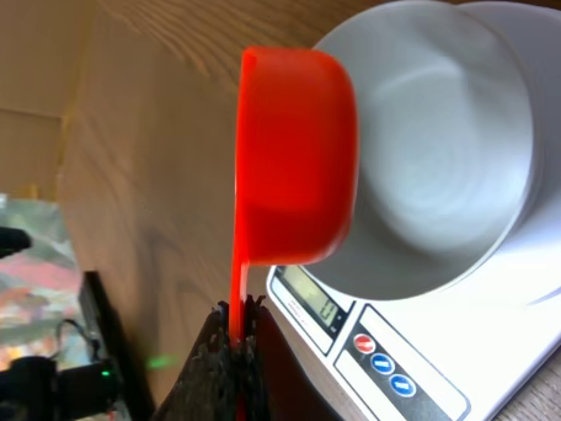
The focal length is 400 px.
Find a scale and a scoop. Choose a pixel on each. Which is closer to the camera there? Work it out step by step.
Scale: at (432, 355), depth ≈ 19.7 cm
Scoop: at (295, 113), depth ≈ 9.2 cm
Comparison: 9.2 < 19.7
Closer to the camera: scoop
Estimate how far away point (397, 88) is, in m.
0.196
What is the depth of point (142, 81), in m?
0.561
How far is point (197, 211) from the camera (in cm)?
42.3
